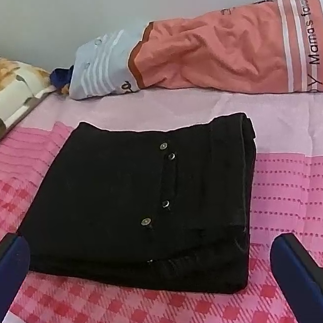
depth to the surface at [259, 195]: 12.8 inches
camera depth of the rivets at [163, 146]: 14.3 inches
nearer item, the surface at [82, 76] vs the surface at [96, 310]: The surface at [96, 310]
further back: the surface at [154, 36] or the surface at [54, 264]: The surface at [154, 36]
